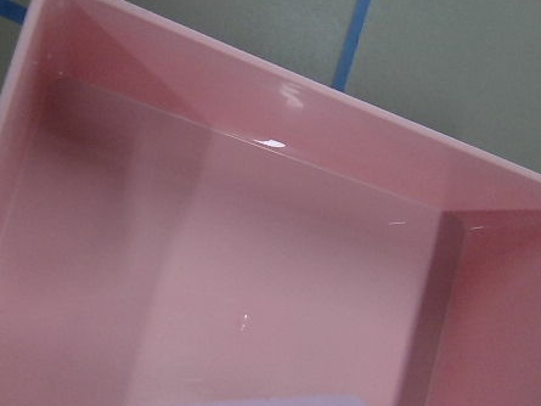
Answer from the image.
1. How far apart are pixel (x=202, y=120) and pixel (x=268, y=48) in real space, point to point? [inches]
2.8 inches.
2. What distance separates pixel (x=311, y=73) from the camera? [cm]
38.4 centimeters.
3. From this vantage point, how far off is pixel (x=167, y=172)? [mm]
339 millimeters.
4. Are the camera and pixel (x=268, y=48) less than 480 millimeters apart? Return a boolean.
True
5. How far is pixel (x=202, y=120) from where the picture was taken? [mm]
345 millimeters.
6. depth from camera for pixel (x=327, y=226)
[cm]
37.9 centimeters.
